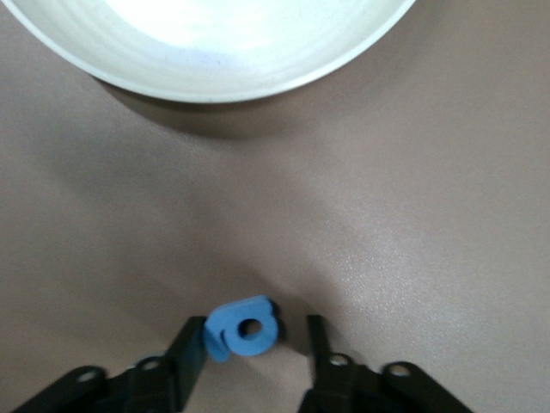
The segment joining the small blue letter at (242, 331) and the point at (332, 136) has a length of 9.9 centimetres.
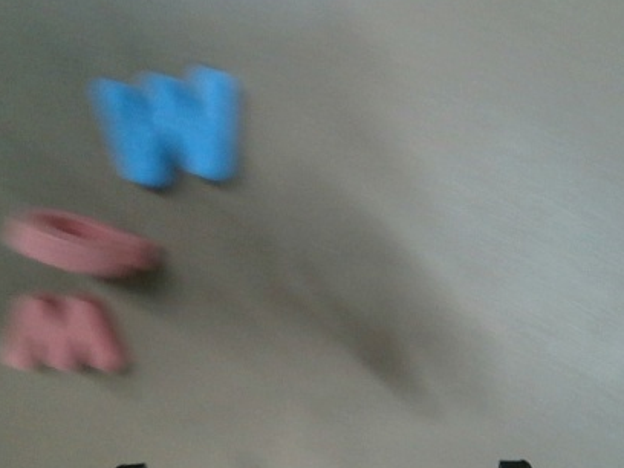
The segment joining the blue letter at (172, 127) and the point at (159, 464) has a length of 11.4 centimetres.
